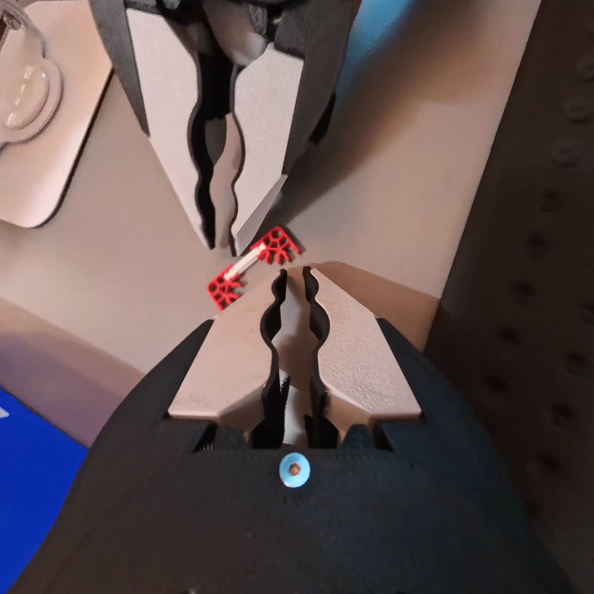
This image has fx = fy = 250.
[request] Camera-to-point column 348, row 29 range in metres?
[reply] 0.084 metres.
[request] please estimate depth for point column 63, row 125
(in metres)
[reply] 0.224 metres.
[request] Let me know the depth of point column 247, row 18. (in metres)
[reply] 0.093 metres.
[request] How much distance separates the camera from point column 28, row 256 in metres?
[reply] 0.216 metres.
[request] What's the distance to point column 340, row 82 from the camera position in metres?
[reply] 0.166 metres.
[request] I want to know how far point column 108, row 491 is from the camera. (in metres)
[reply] 0.049 metres.
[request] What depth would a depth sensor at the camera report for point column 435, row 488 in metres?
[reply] 0.047 metres.
